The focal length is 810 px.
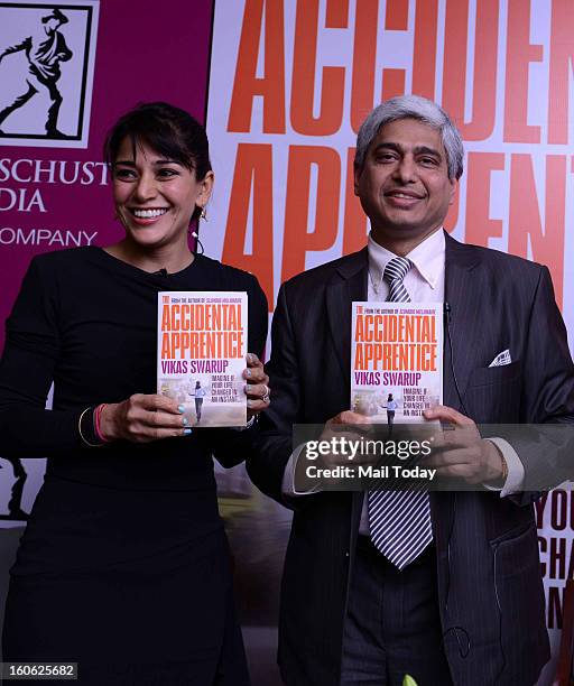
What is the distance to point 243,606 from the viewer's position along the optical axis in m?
2.93

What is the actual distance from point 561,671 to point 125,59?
2.65m

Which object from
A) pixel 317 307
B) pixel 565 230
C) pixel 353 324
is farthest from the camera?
pixel 565 230

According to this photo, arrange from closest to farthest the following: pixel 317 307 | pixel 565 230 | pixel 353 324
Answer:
pixel 353 324 → pixel 317 307 → pixel 565 230

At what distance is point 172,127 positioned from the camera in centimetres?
172

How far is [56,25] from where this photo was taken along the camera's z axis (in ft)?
10.3

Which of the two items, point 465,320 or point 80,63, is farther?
point 80,63

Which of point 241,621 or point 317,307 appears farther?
point 241,621

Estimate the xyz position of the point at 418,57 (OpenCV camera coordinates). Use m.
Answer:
(0.49, -1.06, 3.01)

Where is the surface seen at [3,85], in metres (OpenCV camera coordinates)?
(-1.09, -1.00, 3.13)

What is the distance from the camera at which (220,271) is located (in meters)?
1.83

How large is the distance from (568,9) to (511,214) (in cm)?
81

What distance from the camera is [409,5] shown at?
304cm

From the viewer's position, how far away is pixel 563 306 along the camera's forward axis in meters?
2.87

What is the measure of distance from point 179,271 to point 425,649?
94cm

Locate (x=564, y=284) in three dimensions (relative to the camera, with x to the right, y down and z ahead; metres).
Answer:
(0.99, -0.21, 2.89)

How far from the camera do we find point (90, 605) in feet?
5.21

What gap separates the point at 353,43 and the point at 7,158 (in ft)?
4.54

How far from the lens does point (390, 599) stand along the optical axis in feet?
5.42

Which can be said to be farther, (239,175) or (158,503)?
(239,175)

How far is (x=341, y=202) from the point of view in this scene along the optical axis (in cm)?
297

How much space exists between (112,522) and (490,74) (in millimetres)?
2195

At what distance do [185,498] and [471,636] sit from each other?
0.63 metres
